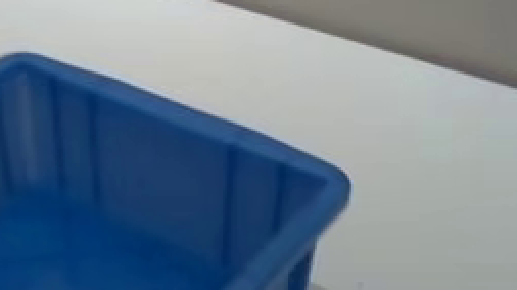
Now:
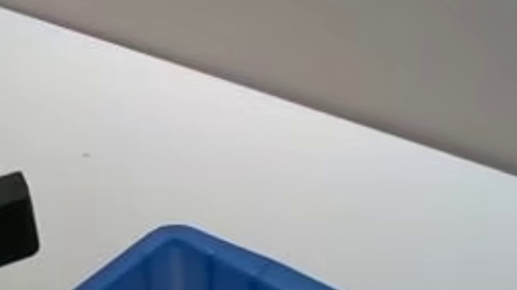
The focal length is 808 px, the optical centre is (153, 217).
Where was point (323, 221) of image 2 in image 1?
[176, 79]
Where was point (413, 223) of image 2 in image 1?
[258, 79]
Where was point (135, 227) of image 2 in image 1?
hidden
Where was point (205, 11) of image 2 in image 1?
out of view
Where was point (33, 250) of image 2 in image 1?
out of view
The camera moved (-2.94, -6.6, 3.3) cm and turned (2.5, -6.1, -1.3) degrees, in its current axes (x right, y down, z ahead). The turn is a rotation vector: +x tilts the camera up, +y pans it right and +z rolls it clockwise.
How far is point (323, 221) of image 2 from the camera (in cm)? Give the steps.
Same point in image 1: (176, 79)
Lens distortion: small
With the camera's turn undone = (176, 79) rotated by (-2.5, 6.1, 1.3) degrees = (265, 116)
Shift in y = 116 − 221 = -105 px
Pixels from centre = 116 − 217 = -101 px
Depth = (focal length × move down − pixels from centre × move ahead) / shift = (808 × (-6.6) − (-101) × 3.3) / (-105) = (-5332.8 − (-333.3)) / (-105) = -4999.5 / (-105) = 47.6 cm
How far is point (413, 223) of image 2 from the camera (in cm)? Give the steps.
Same point in image 1: (258, 79)
Lens distortion: small
With the camera's turn undone = (258, 79) rotated by (-2.5, 6.1, 1.3) degrees = (349, 116)
Shift in y = 116 − 223 = -107 px
Pixels from centre = 116 − 217 = -101 px
Depth = (focal length × move down − pixels from centre × move ahead) / shift = (808 × (-6.6) − (-101) × 3.3) / (-107) = (-5332.8 − (-333.3)) / (-107) = -4999.5 / (-107) = 46.7 cm
